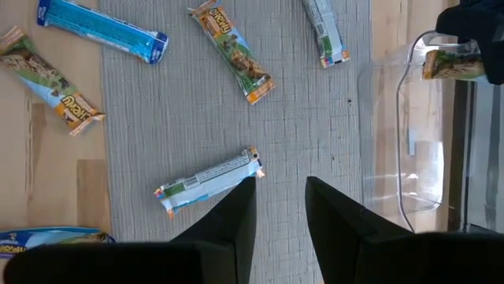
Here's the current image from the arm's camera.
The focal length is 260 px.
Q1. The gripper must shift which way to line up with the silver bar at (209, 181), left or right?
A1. left

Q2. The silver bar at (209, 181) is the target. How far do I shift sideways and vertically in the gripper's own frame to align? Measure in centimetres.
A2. 6.8 centimetres to the left; 9.8 centimetres down

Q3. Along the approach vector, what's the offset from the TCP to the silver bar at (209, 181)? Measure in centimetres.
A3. approx. 18.0 centimetres

